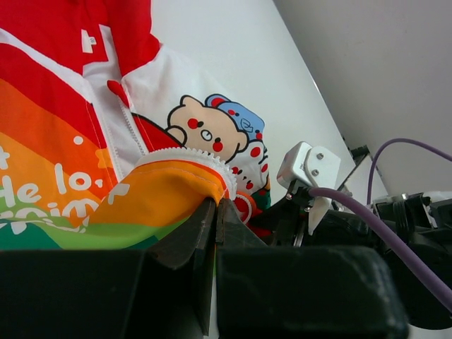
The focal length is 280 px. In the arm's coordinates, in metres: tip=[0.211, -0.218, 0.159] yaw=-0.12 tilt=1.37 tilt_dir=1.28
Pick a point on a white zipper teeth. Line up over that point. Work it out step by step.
White zipper teeth: at (200, 157)
Spot straight below the gripper: (119, 243)
Offset right in the image ≈ -0.012 m, ignoring height (the point only appears right of the landing spot because of the viewpoint)
Offset up in the image ≈ 0.025 m
Image right, in the arm's axes = (cos(yaw), sin(yaw)) = (cos(-0.12), sin(-0.12)) = (0.993, -0.120)
Image up, in the arm's axes = (-sin(yaw), cos(yaw)) = (0.120, 0.993)
Move = offset right × image right + offset up × image up = -0.012 × (0.993, -0.120) + 0.025 × (0.120, 0.993) = (-0.009, 0.026) m
Goal = tip + move = (0.211, -0.218) + (-0.009, 0.026) = (0.202, -0.192) m
Distance to move = √((-0.009)² + 0.026²) = 0.028 m
Lined up before the move (within 0.02 m)? 0.028 ≥ 0.02, so no
